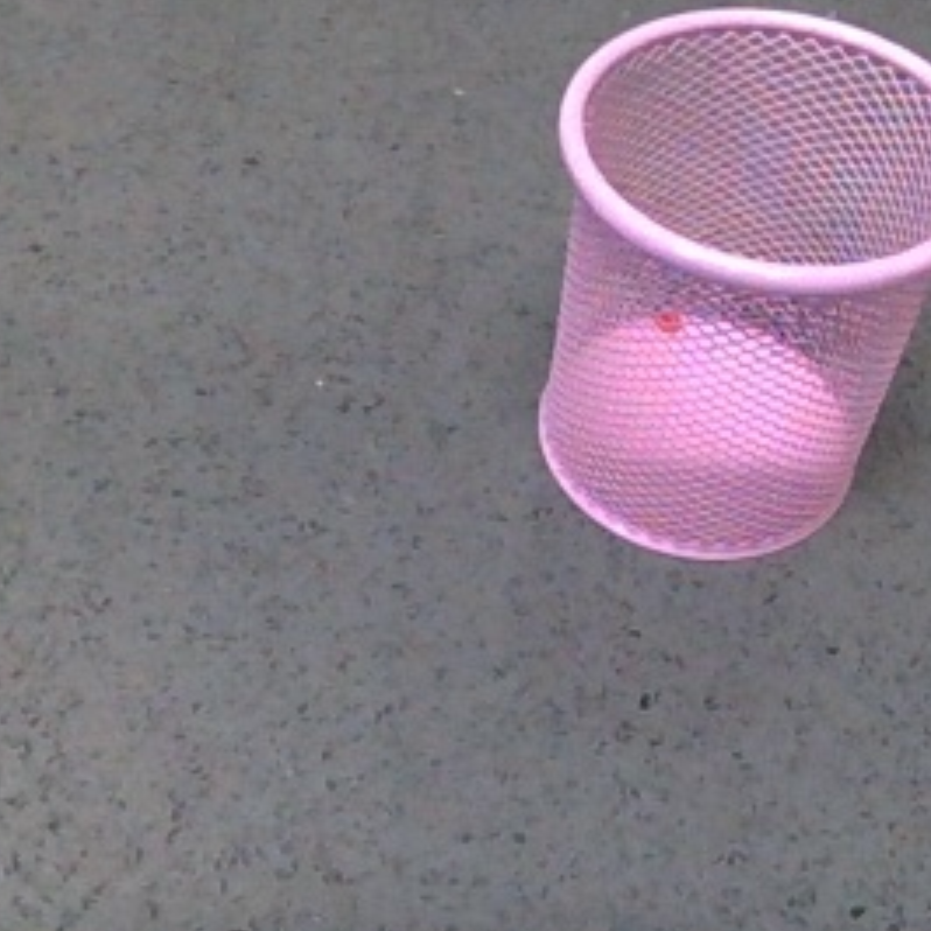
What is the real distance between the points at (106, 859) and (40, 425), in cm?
12.5
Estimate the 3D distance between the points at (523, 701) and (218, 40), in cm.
26.9
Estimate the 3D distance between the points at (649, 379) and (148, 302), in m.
0.158
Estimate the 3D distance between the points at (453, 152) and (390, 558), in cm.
15.8
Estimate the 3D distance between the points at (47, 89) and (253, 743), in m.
0.256
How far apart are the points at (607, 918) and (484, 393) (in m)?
0.144
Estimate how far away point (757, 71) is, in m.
0.321
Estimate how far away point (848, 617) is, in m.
0.328
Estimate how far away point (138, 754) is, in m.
0.304
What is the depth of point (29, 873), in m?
0.288
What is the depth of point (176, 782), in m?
0.300
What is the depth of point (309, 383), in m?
0.369
